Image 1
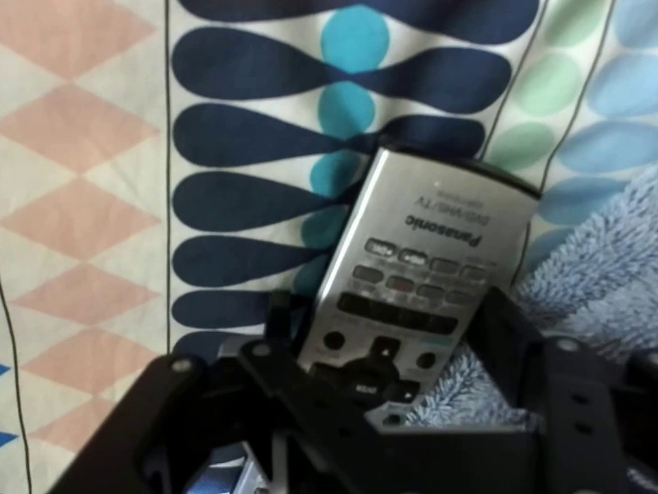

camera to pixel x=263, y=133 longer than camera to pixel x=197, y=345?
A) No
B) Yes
A
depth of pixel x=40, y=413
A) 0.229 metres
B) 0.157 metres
B
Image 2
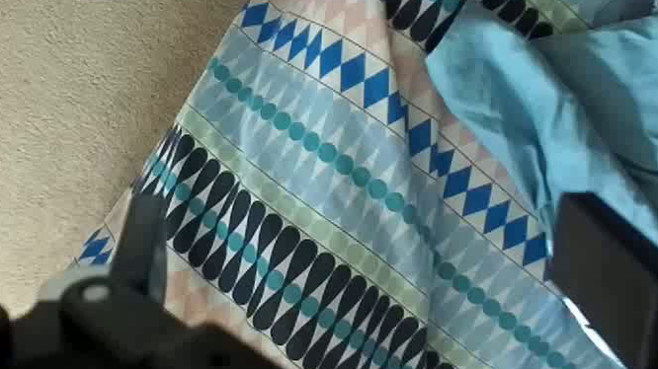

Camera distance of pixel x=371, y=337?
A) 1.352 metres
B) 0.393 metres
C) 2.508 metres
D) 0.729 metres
D
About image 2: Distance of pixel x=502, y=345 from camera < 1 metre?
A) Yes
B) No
A
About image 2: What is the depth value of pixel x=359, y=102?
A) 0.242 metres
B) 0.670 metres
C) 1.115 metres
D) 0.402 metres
B
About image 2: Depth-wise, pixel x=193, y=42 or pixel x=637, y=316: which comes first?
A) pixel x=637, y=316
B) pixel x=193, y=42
A
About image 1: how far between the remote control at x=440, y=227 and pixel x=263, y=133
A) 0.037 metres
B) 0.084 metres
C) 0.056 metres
C
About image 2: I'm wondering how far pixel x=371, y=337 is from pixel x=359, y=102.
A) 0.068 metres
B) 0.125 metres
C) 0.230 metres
C
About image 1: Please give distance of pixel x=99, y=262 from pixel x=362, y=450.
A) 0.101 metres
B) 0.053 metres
A
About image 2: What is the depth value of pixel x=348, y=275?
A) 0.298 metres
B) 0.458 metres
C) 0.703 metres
C
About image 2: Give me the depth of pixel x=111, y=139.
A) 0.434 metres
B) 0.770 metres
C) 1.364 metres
C
